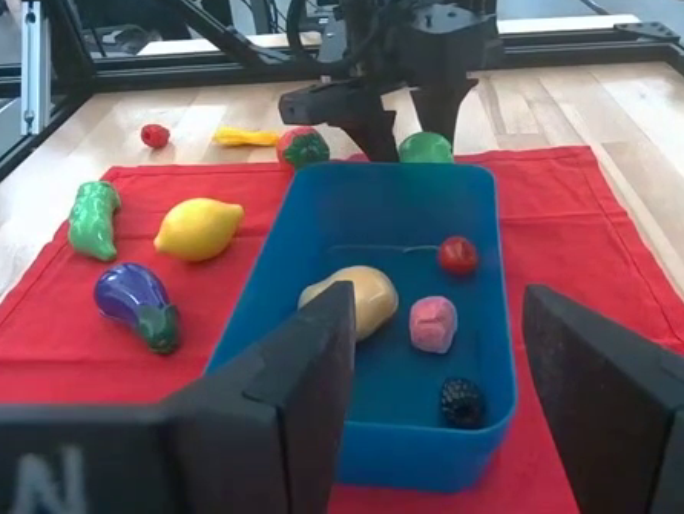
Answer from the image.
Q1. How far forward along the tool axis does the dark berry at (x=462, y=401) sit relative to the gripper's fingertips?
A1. 10.3 cm.

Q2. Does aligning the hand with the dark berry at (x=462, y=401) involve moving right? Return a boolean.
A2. true

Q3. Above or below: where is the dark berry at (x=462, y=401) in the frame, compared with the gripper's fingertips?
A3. Below.

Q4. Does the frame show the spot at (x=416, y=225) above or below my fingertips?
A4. Above.

